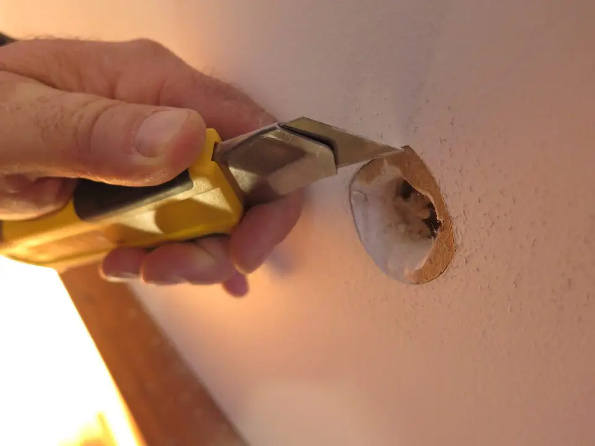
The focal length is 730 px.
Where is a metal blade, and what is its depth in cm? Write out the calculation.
Pixel: (290, 157)
Opposite edges: (222, 168), (400, 149)
Size in the image = √((400 − 222)² + (168 − 149)²) = 179 px
Physical size ≈ 5.6 cm
Depth = focal length × physical size ÷ size in the image = 730 × 5.6 ÷ 179 = 22.8 cm
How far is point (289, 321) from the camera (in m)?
0.316
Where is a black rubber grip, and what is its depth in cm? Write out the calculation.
Pixel: (123, 196)
Opposite edges: (74, 204), (193, 184)
Size in the image = √((193 − 74)² + (204 − 184)²) = 121 px
Physical size ≈ 4.2 cm
Depth = focal length × physical size ÷ size in the image = 730 × 4.2 ÷ 121 = 25.3 cm
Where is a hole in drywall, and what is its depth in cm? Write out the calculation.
Pixel: (403, 217)
Opposite edges: (379, 159), (426, 280)
Size in the image = √((426 − 379)² + (280 − 159)²) = 130 px
Physical size ≈ 4.5 cm
Depth = focal length × physical size ÷ size in the image = 730 × 4.5 ÷ 130 = 25.3 cm
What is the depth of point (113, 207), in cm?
25.6
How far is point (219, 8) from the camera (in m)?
0.274
